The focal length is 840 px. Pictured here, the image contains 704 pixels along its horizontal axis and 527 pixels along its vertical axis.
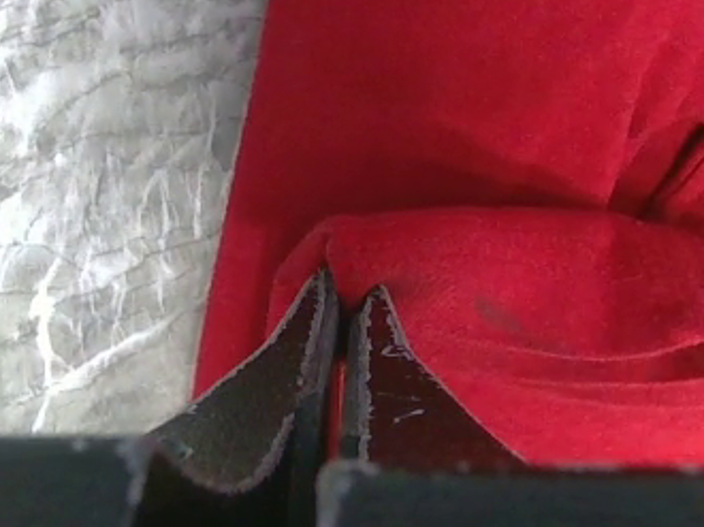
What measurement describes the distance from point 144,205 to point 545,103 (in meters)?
0.086

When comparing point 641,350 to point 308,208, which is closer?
point 308,208

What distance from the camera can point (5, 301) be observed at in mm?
171

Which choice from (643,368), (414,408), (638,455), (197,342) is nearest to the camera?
(414,408)

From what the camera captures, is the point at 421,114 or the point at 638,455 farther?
the point at 638,455

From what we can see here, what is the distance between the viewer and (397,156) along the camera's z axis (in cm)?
17.6

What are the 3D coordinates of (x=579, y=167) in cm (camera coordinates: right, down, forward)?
(5.2, -2.2, 18.9)

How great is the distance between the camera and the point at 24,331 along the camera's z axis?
6.96 inches

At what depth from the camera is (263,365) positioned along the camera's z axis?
10.3 cm

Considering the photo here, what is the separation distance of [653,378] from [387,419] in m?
0.159

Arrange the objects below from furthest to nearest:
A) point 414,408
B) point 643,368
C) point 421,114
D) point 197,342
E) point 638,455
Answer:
point 638,455 > point 643,368 > point 197,342 > point 421,114 > point 414,408

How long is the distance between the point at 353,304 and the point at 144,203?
58 mm

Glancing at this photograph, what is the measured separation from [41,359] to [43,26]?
0.243ft

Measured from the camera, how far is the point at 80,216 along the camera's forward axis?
0.544ft

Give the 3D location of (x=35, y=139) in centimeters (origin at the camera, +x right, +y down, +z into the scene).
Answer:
(-5.8, -2.3, 15.3)

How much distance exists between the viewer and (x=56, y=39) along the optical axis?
14.4cm

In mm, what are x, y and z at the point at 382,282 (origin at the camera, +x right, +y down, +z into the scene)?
(6, 4, 163)

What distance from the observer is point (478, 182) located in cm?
18.5

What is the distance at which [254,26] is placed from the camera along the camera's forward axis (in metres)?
0.156

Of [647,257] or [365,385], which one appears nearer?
[365,385]

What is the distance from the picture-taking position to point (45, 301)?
6.87 inches

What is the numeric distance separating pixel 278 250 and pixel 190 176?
0.026m

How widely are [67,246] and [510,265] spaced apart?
3.65 inches
